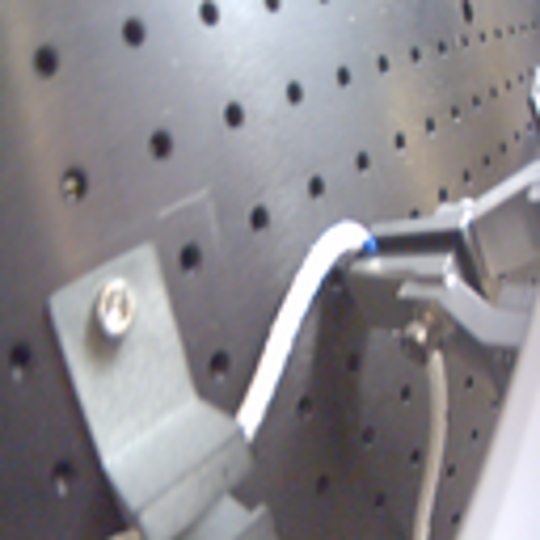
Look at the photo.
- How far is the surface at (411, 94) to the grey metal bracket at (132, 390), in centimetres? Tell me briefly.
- Between the surface at (411, 94) and the grey metal bracket at (132, 390), the distance is 14.4 cm.
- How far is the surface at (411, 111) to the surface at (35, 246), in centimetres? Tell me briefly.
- Between the surface at (411, 111) and the surface at (35, 246), the distance is 15.0 cm.
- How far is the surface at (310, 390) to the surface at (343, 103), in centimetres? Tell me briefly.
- Between the surface at (310, 390) and the surface at (343, 103), the distance is 7.7 cm.
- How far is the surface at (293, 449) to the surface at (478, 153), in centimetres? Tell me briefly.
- Between the surface at (293, 449) and the surface at (478, 153), the distance is 15.6 cm.
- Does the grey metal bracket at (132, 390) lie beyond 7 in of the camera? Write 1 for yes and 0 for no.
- 0
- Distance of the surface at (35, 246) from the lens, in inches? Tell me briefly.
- The surface at (35, 246) is at a depth of 3.8 in.
